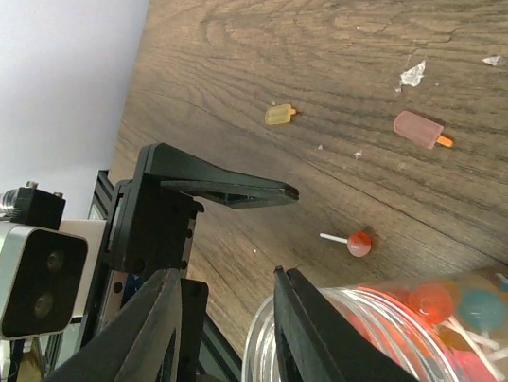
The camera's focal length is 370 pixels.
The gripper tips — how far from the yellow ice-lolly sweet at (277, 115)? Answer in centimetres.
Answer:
Distance is 23.4 cm.
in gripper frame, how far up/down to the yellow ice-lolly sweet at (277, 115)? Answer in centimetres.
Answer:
Move the gripper 2.9 cm down.
